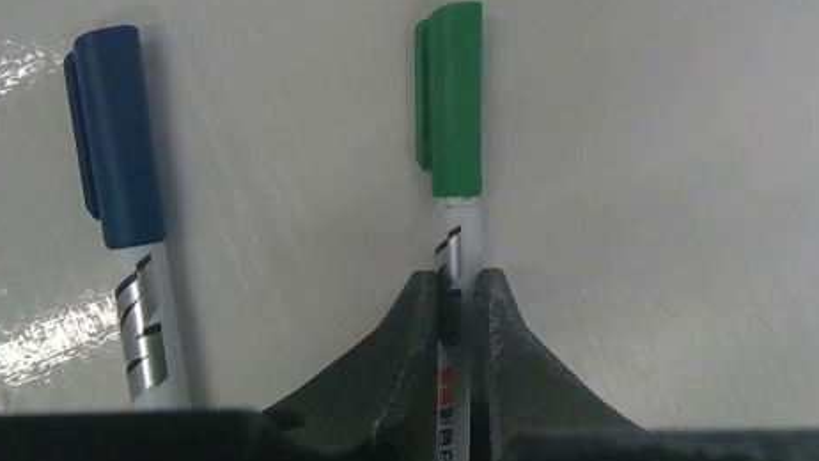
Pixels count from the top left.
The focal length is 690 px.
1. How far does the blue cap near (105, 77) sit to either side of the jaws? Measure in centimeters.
6.5 cm to the left.
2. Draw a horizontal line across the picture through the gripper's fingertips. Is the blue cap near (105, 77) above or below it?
Above.
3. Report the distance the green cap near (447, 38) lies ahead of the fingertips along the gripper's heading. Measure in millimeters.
35 mm.
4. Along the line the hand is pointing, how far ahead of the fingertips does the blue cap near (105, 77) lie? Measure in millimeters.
17 mm.
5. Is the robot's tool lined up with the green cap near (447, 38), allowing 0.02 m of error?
No.
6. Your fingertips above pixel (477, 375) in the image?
Yes.
